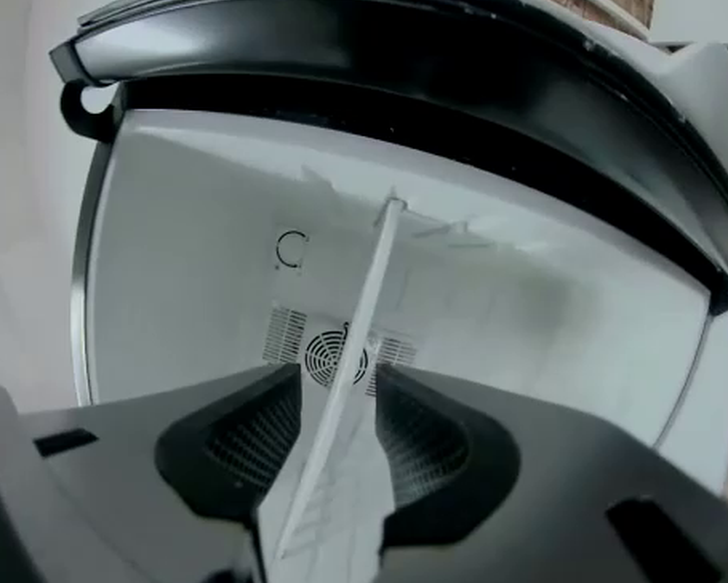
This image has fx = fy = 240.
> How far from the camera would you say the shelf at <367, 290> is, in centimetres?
Close to 13.0 centimetres.
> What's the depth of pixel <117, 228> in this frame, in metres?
I'd estimate 0.091 metres.
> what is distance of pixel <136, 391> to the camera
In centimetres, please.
It's 14.0 centimetres away.
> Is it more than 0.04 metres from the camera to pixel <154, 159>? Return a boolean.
True
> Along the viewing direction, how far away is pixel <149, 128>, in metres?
Looks like 0.074 metres.
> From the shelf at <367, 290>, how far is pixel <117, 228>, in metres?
The distance is about 0.147 metres.
